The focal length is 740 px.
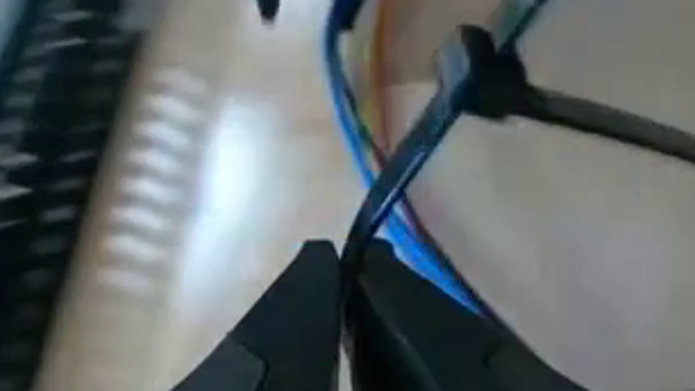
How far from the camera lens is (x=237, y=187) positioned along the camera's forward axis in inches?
10.34

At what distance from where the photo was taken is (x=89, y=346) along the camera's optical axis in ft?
0.91

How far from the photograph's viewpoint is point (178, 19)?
1.105 ft

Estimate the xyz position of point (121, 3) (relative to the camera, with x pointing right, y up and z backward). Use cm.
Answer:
(-10.5, 8.9, -32.7)

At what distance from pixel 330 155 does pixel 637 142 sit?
95 millimetres

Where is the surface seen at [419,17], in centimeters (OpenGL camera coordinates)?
(2.3, 5.9, -24.2)

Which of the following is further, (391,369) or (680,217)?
(680,217)

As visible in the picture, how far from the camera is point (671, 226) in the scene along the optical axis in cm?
17.0

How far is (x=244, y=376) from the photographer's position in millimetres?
67

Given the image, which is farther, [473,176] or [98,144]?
[98,144]

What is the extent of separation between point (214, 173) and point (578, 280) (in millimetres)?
143

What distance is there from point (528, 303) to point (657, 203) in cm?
3.7

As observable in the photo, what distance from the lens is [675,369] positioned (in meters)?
0.16

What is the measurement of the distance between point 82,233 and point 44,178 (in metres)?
0.03

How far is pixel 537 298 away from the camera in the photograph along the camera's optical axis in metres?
0.18

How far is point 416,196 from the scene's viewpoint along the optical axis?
216mm

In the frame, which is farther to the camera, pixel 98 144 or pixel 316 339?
pixel 98 144
